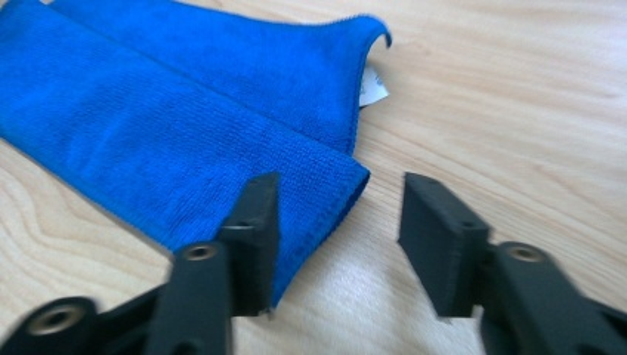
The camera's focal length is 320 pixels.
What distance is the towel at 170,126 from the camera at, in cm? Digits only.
16.6
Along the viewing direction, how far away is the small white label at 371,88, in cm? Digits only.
17.8
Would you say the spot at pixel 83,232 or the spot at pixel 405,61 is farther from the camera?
spot at pixel 405,61
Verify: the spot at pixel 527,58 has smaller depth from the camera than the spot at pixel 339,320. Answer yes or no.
No
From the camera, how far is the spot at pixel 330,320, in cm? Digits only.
12.0
